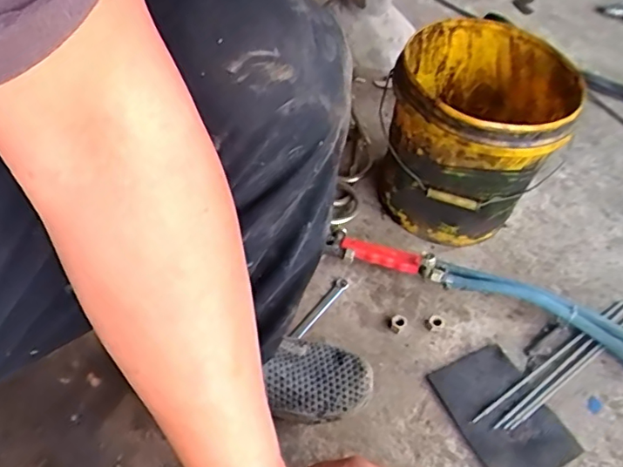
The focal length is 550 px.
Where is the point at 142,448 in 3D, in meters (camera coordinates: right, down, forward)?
(-0.200, 0.254, 0.654)

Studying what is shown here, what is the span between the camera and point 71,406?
68.0cm

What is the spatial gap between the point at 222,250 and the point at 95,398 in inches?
20.08

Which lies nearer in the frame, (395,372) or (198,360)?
(198,360)

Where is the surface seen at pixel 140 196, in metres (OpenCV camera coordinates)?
(-0.077, -0.017, 0.248)

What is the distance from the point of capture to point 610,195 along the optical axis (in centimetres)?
93.7

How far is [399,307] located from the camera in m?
0.80

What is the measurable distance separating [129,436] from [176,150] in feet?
1.71

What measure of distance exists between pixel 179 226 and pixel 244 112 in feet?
0.26

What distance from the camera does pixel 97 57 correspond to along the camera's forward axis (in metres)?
0.21

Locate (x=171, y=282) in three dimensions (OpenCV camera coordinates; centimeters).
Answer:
(-6.7, 2.3, 26.3)

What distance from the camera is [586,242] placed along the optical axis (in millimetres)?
880

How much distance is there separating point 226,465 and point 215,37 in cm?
23.0

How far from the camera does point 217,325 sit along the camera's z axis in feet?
0.93

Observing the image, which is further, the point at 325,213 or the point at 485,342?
the point at 485,342

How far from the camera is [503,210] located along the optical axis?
0.79 meters

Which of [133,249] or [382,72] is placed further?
[382,72]

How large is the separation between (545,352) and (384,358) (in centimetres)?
22.2

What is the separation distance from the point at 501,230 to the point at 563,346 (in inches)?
8.30

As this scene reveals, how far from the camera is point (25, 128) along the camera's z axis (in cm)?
23.1

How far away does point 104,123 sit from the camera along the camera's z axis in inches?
9.15

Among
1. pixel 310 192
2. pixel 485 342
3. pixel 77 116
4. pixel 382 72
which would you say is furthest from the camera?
pixel 382 72

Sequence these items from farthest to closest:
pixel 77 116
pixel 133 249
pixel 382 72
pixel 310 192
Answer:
1. pixel 382 72
2. pixel 310 192
3. pixel 133 249
4. pixel 77 116
